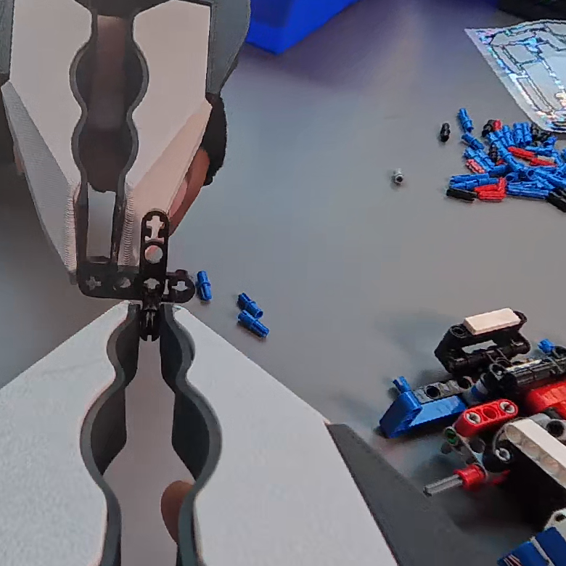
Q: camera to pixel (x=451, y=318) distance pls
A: about 31.1 centimetres
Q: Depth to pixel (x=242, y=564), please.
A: about 6.8 centimetres
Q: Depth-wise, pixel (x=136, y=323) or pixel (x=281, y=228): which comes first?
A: pixel (x=136, y=323)
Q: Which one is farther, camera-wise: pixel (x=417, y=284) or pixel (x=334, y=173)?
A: pixel (x=334, y=173)
